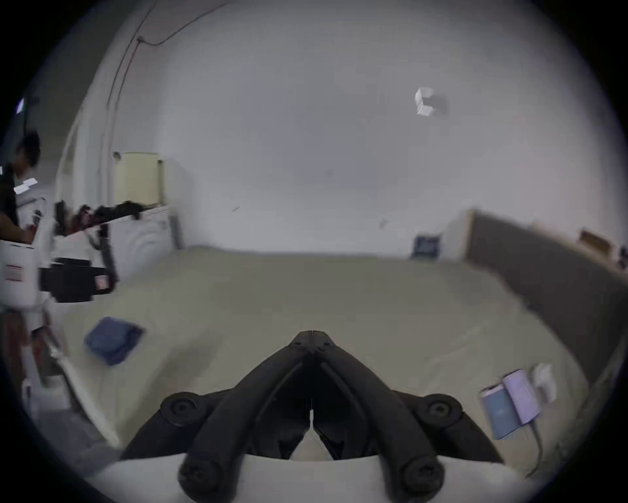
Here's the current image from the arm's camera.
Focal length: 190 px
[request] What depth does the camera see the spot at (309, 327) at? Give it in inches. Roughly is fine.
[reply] Approximately 21 inches.
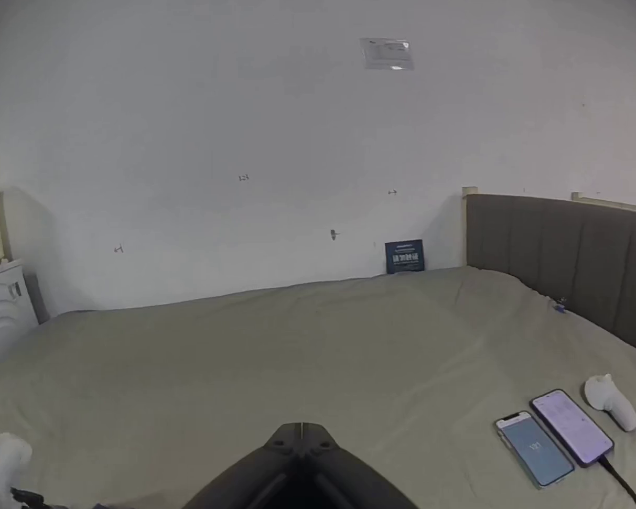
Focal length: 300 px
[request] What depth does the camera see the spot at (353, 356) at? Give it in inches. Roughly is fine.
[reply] Approximately 24 inches.
